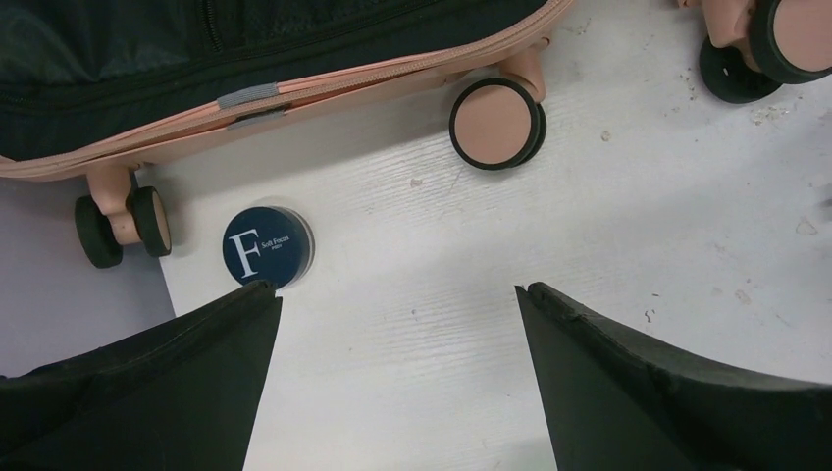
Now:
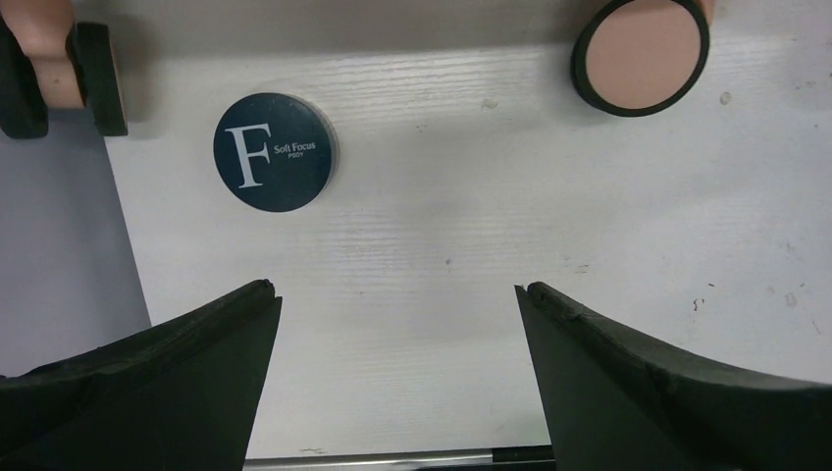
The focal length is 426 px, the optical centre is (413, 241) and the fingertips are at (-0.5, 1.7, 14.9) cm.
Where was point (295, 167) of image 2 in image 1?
[278, 256]
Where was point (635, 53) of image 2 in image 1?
[488, 124]
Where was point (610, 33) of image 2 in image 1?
[467, 115]
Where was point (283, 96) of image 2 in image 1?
[264, 208]
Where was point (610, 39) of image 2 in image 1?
[468, 119]
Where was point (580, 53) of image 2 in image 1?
[452, 133]
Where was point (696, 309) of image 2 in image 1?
[650, 321]
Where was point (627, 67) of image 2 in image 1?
[486, 135]
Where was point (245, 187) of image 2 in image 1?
[246, 277]
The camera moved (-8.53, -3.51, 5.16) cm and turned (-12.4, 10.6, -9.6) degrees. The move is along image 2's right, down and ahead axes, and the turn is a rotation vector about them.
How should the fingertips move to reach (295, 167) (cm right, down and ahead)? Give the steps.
Same point in image 1: (278, 256)
Lens distortion: small
Without the rotation = (278, 256) rotated by (12.4, -10.6, 9.6) degrees = (188, 128)
Disparity in x = 188 − 295 = -107 px
Pixels from centre = 188 − 413 = -225 px
Depth = (focal length × move right − pixels from centre × move ahead) / disparity = (426 × (-8.53) − (-225) × 5.16) / (-107) = (-3633.78 − (-1161)) / (-107) = -2472.78 / (-107) = 23.1 cm
Right of the camera = (x − centre x) × depth / focal length = (295 − 413) × 23.1 / 426 = -6.4 cm
Down from the camera = (y − centre y) × depth / focal length = (167 − 241) × 23.1 / 426 = -4.0 cm
Offset = (right, down, depth) − fingertips = (-6.4, -4.0, 23.1) − (-0.5, 1.7, 14.9) = (-5.9, -5.7, 8.2) cm
Is that point where the fingertips would close? no
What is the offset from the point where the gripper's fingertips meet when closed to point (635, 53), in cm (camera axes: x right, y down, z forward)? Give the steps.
Same point in image 1: (488, 124)
Lens distortion: small
Without the rotation = (488, 124) rotated by (12.4, -10.6, 9.6) degrees = (439, 30)
Disparity in x = 439 − 635 = -196 px
Pixels from centre = 439 − 413 = 26 px
Depth = (focal length × move right − pixels from centre × move ahead) / disparity = (426 × (-8.53) − 26 × 5.16) / (-196) = (-3633.78 − 134.16) / (-196) = -3767.94 / (-196) = 19.2 cm
Right of the camera ≈ 10.1 cm
Down from the camera ≈ -8.6 cm
Offset = (right, down, depth) − fingertips = (10.1, -8.6, 19.2) − (-0.5, 1.7, 14.9) = (10.6, -10.3, 4.3) cm
Is that point where the fingertips would close? no
